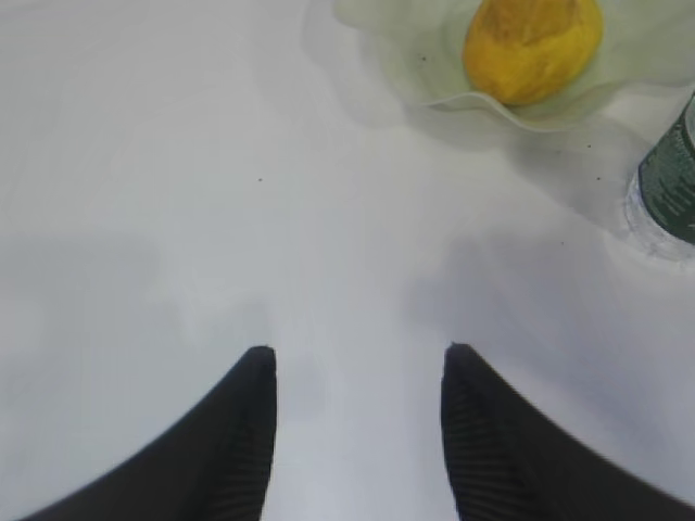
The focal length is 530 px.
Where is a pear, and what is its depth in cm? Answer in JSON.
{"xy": [532, 45], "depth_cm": 27.5}
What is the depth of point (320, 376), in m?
0.28
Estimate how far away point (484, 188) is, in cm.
30.9
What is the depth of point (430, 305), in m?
0.29
